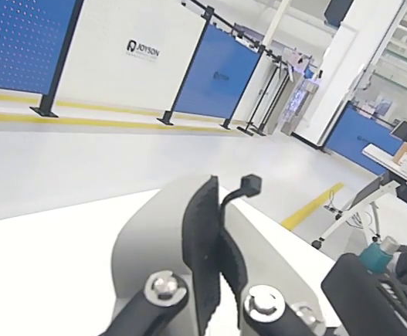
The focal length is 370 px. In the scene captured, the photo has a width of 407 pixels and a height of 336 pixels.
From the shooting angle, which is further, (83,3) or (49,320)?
(83,3)

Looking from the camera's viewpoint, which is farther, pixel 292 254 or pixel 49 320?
pixel 292 254

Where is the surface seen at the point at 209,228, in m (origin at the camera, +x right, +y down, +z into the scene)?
(0.002, 0.019, 0.115)

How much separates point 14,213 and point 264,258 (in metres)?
1.63

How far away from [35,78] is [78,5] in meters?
0.49

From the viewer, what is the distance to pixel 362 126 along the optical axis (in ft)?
17.84

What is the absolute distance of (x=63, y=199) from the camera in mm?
1749

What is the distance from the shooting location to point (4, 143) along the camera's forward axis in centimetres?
197.9

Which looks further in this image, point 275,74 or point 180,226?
point 275,74

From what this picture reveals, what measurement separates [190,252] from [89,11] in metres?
2.55

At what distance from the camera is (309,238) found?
2.61m

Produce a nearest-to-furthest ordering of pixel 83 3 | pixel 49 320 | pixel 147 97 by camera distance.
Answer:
1. pixel 49 320
2. pixel 83 3
3. pixel 147 97

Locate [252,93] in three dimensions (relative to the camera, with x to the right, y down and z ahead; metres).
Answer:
(0.626, -0.934, 4.732)

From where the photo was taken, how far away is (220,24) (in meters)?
3.51

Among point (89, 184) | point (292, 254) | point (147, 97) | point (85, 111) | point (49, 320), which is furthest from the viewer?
point (147, 97)

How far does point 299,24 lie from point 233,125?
2.17 metres

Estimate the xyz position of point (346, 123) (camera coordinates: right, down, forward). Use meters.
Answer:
(2.146, -0.660, 5.563)

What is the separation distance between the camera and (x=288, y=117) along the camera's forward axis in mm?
5485

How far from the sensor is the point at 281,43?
5.84m

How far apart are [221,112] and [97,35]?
6.859ft

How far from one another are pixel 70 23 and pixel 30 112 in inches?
23.66

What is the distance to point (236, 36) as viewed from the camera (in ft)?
12.43

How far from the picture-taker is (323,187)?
4.06 metres
